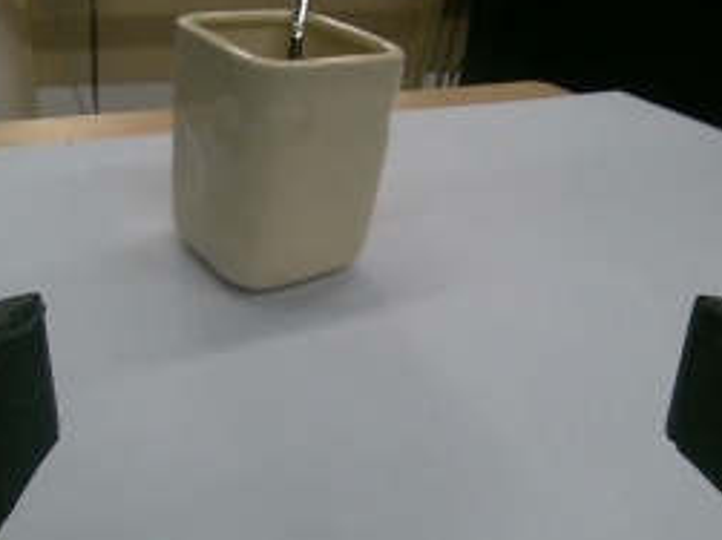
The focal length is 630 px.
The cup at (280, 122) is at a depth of 23.9 cm.
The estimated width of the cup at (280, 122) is 9.6 cm.
